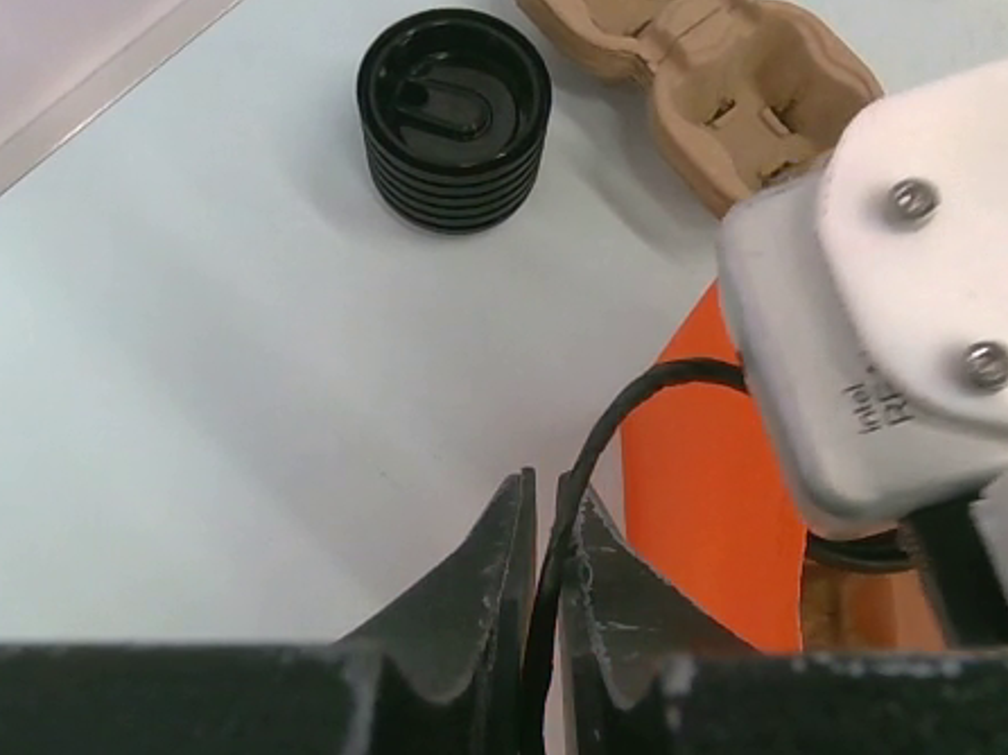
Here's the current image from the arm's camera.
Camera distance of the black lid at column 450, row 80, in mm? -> Its depth is about 427mm.
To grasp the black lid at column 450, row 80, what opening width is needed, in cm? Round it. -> Around 8cm, I'd say.
